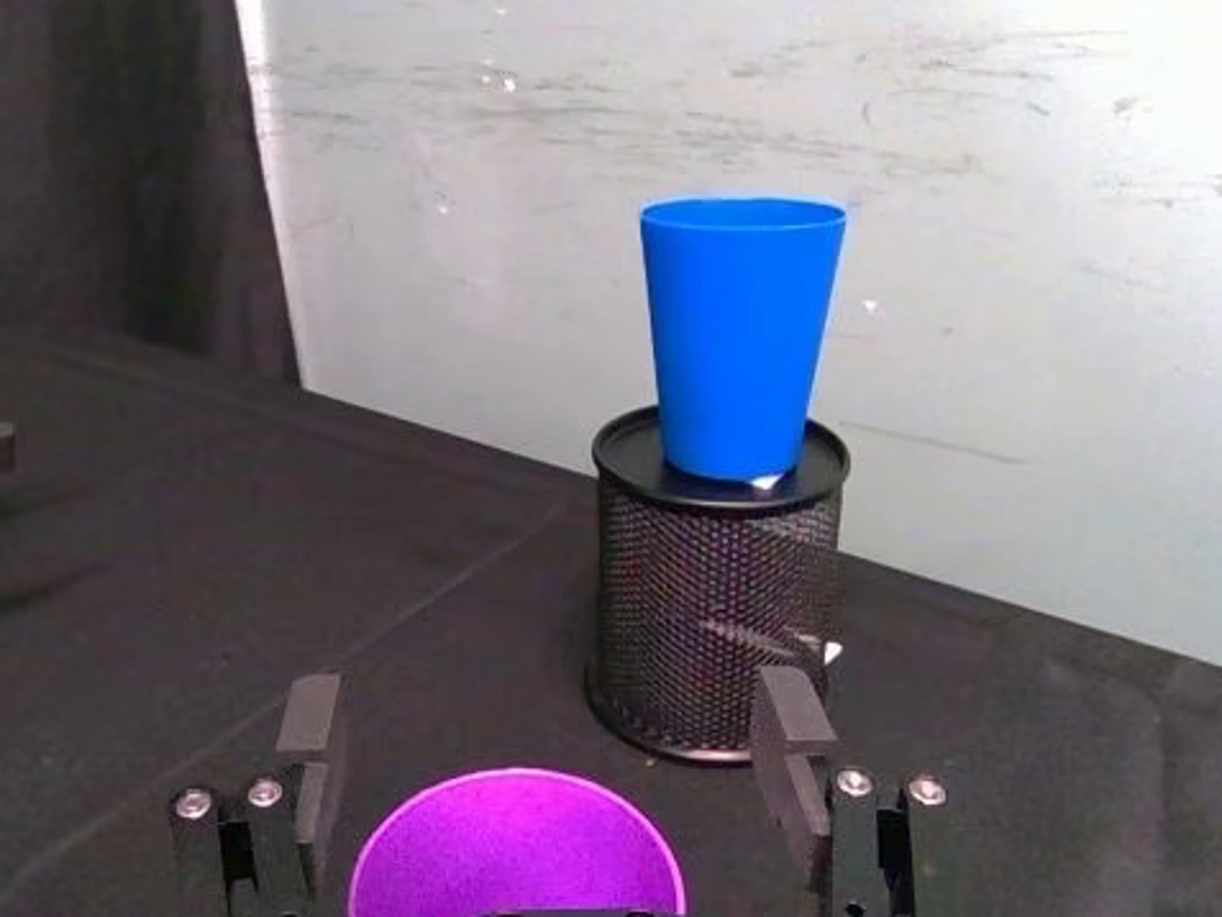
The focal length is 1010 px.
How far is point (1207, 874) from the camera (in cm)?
28.5
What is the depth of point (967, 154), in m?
0.624
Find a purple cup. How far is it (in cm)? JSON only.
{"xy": [480, 846], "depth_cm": 22.3}
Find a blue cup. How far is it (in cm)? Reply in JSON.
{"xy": [741, 270], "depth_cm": 29.0}
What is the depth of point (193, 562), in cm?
47.3
